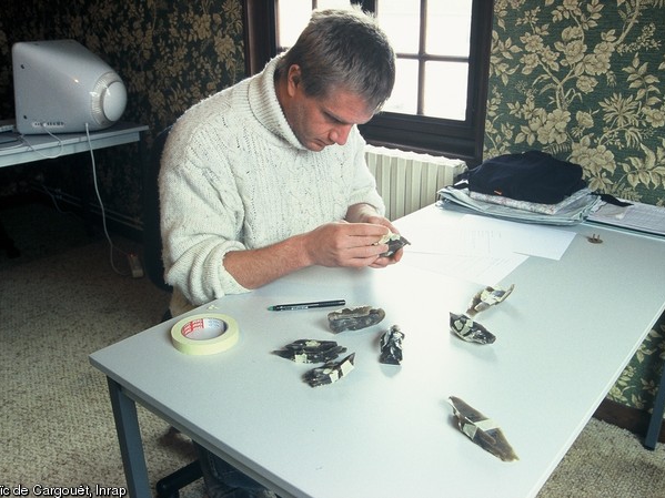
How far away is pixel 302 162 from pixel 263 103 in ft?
0.59

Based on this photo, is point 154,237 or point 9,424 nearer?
point 154,237

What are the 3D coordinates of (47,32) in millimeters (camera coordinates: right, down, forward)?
(-1650, -1252, 3516)

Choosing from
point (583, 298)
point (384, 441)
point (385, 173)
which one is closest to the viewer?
point (384, 441)

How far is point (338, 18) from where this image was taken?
3.85 ft

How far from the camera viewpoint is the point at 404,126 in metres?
2.28

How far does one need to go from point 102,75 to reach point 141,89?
13.9 inches

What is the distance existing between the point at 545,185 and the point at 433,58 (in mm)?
796

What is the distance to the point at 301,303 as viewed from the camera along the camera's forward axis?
117 cm

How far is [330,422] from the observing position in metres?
0.83

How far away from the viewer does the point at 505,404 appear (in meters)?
0.87

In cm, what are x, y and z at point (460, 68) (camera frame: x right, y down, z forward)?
(45, -63, 213)

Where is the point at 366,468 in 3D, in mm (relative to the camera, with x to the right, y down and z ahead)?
(42, 270, 748)

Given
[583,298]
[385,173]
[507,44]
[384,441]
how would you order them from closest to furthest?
[384,441] → [583,298] → [507,44] → [385,173]

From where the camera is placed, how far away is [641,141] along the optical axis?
5.49ft

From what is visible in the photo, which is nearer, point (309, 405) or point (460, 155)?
point (309, 405)

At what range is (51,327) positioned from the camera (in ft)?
8.35

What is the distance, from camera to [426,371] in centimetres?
95

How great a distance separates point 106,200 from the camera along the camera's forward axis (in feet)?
11.8

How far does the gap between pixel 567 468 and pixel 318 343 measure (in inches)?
44.4

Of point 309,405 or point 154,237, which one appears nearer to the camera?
point 309,405

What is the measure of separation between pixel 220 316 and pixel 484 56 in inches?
49.7

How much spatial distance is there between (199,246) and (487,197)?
2.83 ft
